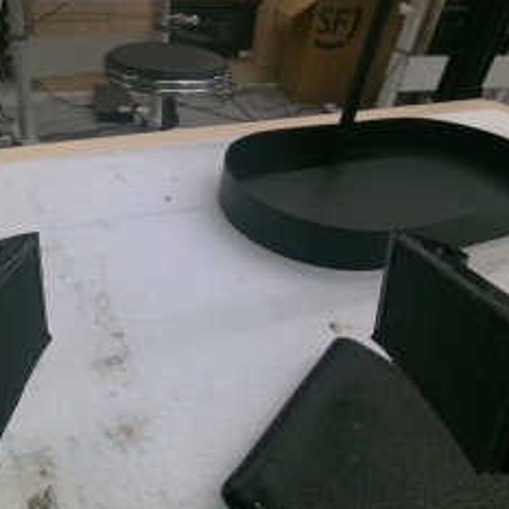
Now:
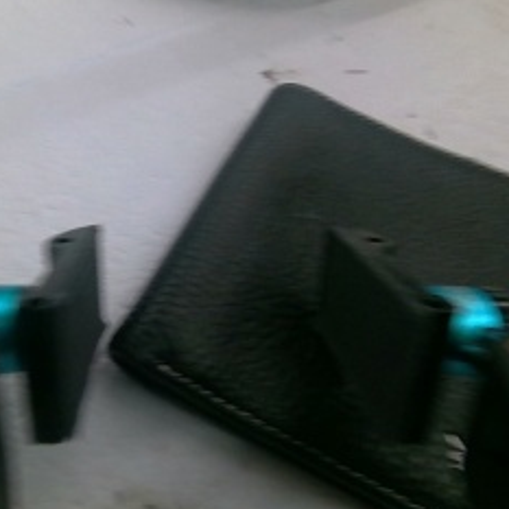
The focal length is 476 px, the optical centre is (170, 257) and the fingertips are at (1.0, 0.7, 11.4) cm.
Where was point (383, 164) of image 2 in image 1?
[410, 403]
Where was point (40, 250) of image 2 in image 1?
[180, 422]
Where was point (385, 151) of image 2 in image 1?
[408, 391]
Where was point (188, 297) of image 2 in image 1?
[275, 464]
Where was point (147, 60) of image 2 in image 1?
[253, 308]
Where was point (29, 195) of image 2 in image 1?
[176, 387]
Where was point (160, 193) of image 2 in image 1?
[256, 397]
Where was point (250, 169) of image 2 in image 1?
[316, 392]
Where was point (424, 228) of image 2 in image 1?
[439, 453]
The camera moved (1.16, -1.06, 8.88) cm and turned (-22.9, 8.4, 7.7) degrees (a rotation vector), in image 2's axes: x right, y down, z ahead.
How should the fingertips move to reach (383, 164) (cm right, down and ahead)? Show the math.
Match in image 1: (410, 403)
Lens distortion: small
Corrected for the turn = (410, 403) rotated by (22.9, -8.4, -7.7) degrees = (326, 180)
Shift in x = 326 - 383 = -57 px
Pixels from centre = 326 - 170 = 156 px
Depth = (focal length · move right - pixels from centre · move ahead) / shift = (476 · 1.16 - 156 · 8.88) / (-57) = (552.16 - 1385.28) / (-57) = -833.12 / (-57) = 14.6 cm
Right of the camera = (x - centre x) · depth / focal length = (383 - 170) · 14.6 / 476 = 6.5 cm
Down from the camera = (y - centre y) · depth / focal length = (164 - 257) · 14.6 / 476 = -2.9 cm
Offset = (right, down, depth) - fingertips = (6.5, -2.9, 14.6) - (1.0, 0.7, 11.4) = (5.5, -3.6, 3.2) cm
If I closed now, would that point be between the fingertips? no
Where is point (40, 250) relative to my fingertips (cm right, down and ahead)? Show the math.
Match in image 1: (180, 422)
Lens distortion: small
Corrected for the turn = (180, 422) rotated by (22.9, -8.4, -7.7) degrees = (119, 228)
Shift in x = 119 - 40 = 79 px
Pixels from centre = 119 - 170 = -51 px
Depth = (focal length · move right - pixels from centre · move ahead) / shift = (476 · 1.16 - (-51) · 8.88) / 79 = (552.16 - (-452.88)) / 79 = 1005.04 / 79 = 12.7 cm
Right of the camera = (x - centre x) · depth / focal length = (40 - 170) · 12.7 / 476 = -3.5 cm
Down from the camera = (y - centre y) · depth / focal length = (250 - 257) · 12.7 / 476 = -0.2 cm
Offset = (right, down, depth) - fingertips = (-3.5, -0.2, 12.7) - (1.0, 0.7, 11.4) = (-4.5, -0.9, 1.3) cm
If I closed now, would that point be between the fingertips? no
